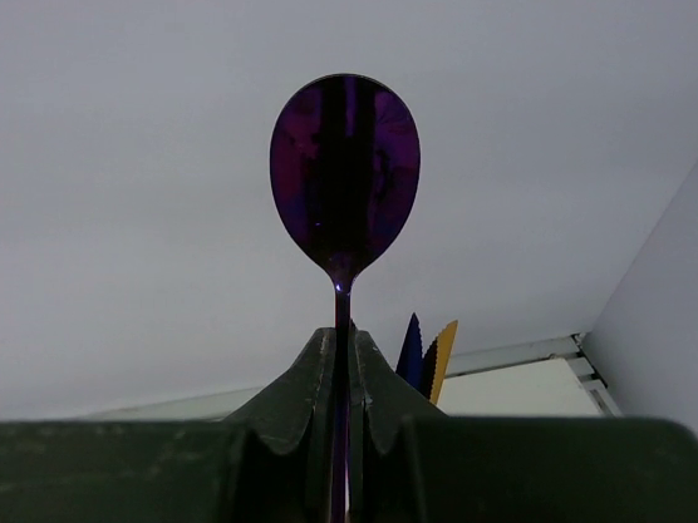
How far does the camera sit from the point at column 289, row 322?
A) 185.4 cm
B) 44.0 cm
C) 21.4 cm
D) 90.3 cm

B) 44.0 cm

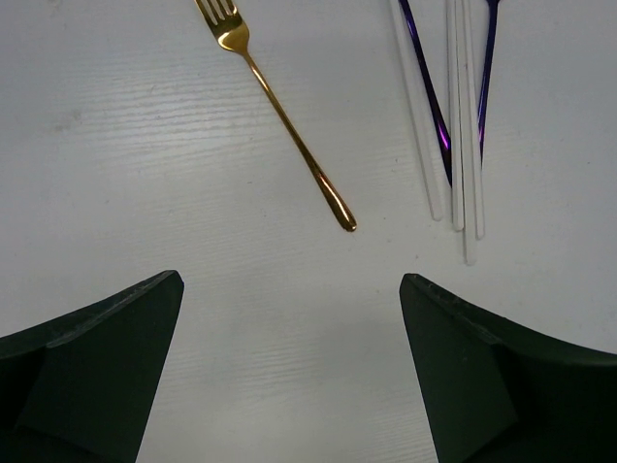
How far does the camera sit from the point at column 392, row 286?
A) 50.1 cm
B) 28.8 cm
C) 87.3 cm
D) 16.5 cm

B) 28.8 cm

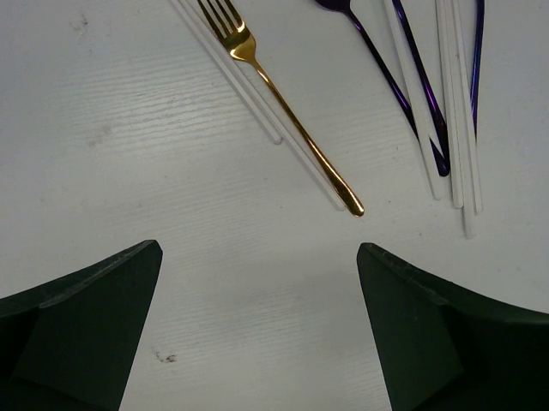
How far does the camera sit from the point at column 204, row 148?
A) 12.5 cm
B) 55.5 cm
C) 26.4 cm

C) 26.4 cm

